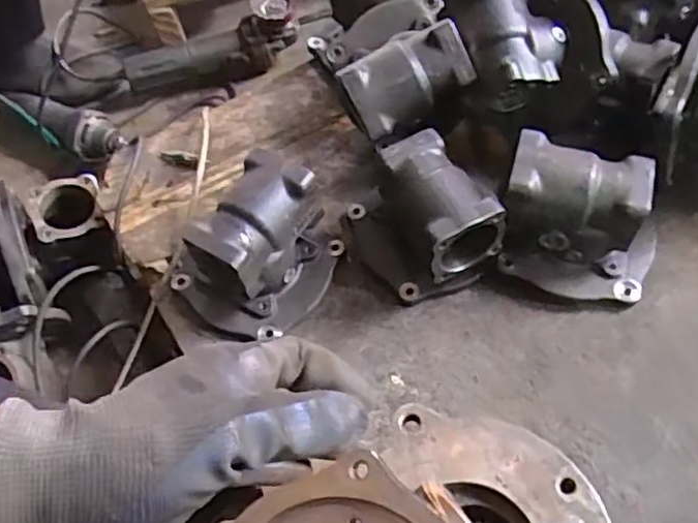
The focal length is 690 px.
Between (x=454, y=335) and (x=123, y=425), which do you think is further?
(x=454, y=335)

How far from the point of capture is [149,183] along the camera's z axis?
2.629 feet

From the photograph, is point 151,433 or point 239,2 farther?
point 239,2

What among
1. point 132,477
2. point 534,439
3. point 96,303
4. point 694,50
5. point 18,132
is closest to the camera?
point 132,477

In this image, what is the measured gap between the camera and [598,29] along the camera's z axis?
0.66m

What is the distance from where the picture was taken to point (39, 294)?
788 mm

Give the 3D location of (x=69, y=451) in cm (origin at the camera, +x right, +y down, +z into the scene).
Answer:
(-10.0, 6.8, 24.8)

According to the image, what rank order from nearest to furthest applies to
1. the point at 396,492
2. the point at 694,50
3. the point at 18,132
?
the point at 396,492
the point at 694,50
the point at 18,132

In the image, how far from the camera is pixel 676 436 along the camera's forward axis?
0.60m

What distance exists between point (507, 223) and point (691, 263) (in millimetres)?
201

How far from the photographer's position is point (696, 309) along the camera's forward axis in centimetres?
65.5

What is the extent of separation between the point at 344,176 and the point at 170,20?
1.517 feet

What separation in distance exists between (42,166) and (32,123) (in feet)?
0.23

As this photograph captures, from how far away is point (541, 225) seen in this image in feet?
2.14

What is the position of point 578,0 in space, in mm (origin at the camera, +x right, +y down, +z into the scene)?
(229, -261, 682)

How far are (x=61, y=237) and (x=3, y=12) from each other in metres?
0.38

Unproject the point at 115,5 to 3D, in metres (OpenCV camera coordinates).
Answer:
(-0.416, -0.456, 1.235)

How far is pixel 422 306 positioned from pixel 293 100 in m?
0.33

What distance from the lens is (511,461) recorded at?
45.0cm

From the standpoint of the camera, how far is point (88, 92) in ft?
3.68

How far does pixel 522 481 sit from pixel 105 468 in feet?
0.94

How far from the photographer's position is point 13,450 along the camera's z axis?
247mm

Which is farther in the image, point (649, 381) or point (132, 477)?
point (649, 381)
